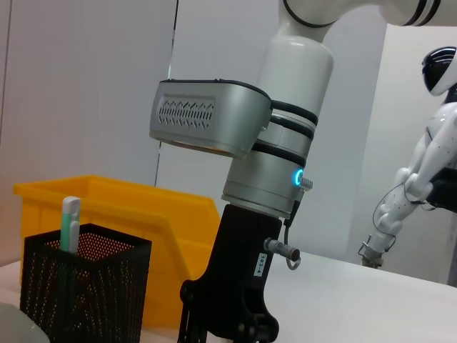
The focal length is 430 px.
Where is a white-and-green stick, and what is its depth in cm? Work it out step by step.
Pixel: (70, 224)
Opposite edges: (62, 224), (79, 225)
Span in the image = sqrt((79 - 62)^2 + (225 - 224)^2) = 17 px
Actual span: about 1.4 cm
Depth = focal length * actual span / span in the image = 430 * 1.4 / 17 = 35.4 cm
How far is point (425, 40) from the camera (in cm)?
218.8
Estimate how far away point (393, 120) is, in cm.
226.9
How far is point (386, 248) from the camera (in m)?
1.911
